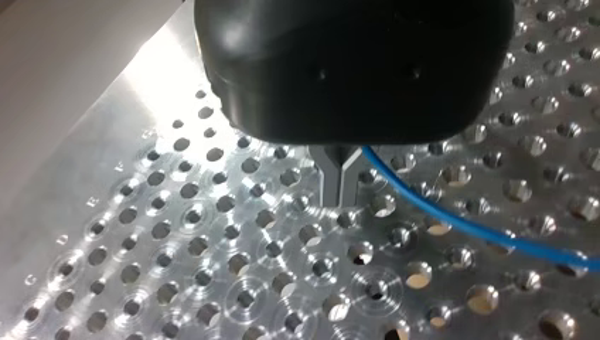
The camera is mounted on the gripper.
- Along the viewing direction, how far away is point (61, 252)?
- ~0.184 m.
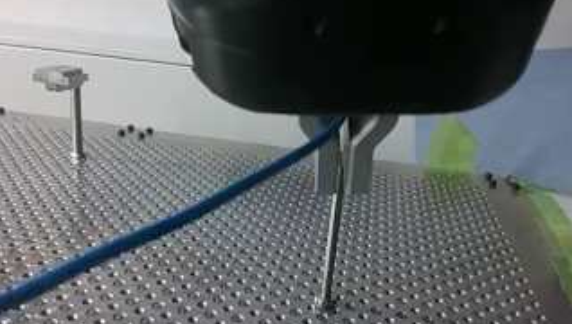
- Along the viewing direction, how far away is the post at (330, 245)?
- ~0.408 m.
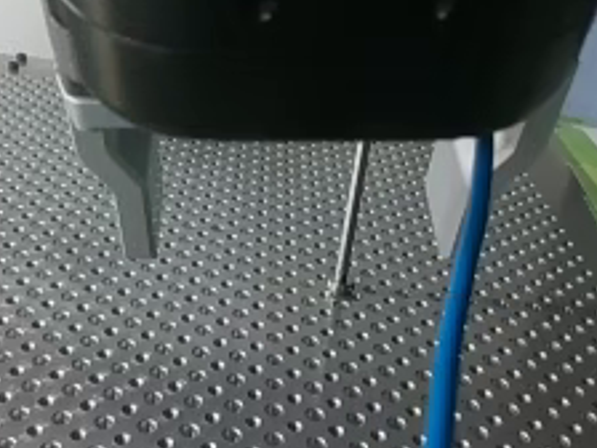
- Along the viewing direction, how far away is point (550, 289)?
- ~0.540 m.
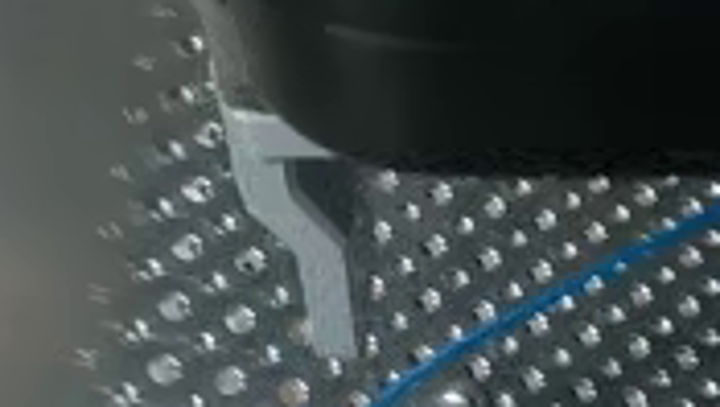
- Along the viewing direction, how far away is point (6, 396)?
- ~0.364 m.
